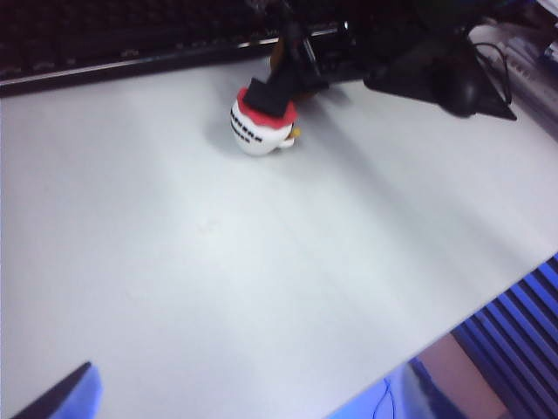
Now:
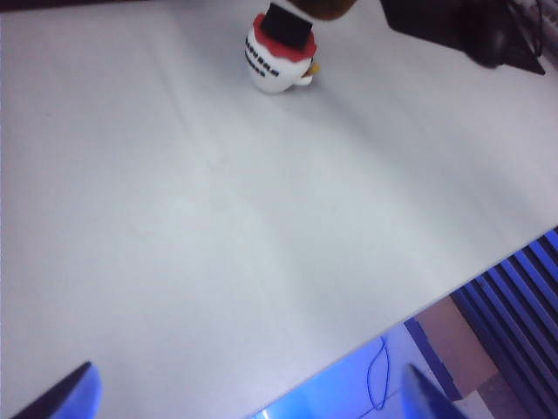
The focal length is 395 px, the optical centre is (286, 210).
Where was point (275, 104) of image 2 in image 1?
[260, 166]
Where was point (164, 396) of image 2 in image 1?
out of view
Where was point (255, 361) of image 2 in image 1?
out of view
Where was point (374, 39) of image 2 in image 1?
[352, 98]
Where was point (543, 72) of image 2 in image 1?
[515, 118]
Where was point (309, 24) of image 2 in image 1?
[288, 95]
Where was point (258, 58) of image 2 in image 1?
[242, 127]
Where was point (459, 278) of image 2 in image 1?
[445, 326]
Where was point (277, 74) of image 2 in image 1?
[261, 140]
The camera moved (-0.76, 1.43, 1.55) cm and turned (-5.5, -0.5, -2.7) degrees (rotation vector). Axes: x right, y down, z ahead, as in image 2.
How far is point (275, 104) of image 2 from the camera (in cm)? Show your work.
Same point in image 1: (260, 166)
Lens distortion: small
Without the rotation = (260, 166) rotated by (5.5, 0.5, 2.7) degrees = (266, 126)
Parallax in y = 126 - 104 = 22 px
Pixels from centre = 126 - 210 = -84 px
Depth = (focal length * move down - pixels from centre * move ahead) / parallax = (395 * 1.43 - (-84) * 1.55) / 22 = (564.85 - (-130.2)) / 22 = 695.05 / 22 = 31.6 cm
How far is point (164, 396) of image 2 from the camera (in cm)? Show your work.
Same point in image 1: out of view, so can't triangulate
Estimated depth ~ 19.0 cm
